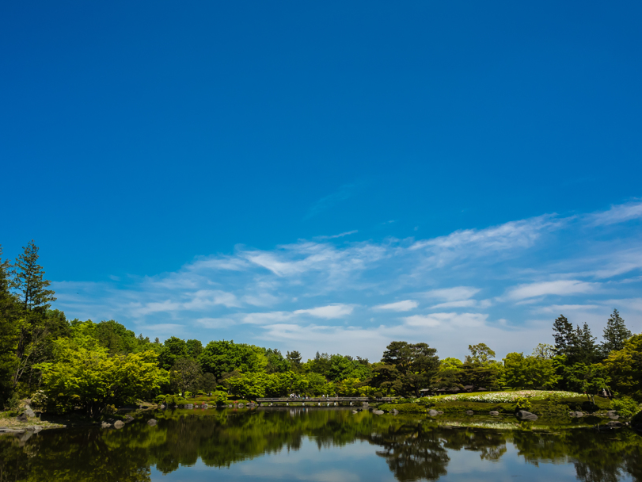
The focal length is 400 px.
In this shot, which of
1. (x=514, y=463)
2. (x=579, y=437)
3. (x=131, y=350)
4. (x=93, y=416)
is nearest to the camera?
(x=514, y=463)

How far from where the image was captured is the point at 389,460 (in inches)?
812

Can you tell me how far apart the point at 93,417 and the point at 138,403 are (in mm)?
19813

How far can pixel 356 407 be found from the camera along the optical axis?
197 ft

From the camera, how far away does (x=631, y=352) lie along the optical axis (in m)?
29.8

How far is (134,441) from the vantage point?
24.4m

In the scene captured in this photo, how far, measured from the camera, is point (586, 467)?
18742 millimetres

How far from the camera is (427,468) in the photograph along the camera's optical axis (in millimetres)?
18819

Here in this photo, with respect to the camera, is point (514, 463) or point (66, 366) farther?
point (66, 366)

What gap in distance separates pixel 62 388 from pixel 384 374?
142 ft

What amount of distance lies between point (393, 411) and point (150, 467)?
37666 mm

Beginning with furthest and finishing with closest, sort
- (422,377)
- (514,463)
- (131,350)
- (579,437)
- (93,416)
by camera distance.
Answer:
(131,350)
(422,377)
(93,416)
(579,437)
(514,463)

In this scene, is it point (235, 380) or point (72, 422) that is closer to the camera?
point (72, 422)

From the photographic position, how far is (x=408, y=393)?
59182mm

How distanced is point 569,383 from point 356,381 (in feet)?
108

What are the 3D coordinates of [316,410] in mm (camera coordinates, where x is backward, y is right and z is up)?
(-54162, -828, -23052)

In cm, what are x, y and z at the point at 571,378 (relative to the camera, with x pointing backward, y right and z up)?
(-5372, 3194, -1765)

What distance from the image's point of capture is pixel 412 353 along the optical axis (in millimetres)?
62440

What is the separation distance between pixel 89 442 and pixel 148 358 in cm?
1883

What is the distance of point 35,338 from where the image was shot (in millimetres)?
37502

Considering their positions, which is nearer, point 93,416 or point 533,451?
point 533,451

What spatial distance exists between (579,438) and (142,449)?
2814 centimetres

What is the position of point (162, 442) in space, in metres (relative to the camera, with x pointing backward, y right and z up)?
(-24.69, -10.20, -12.93)
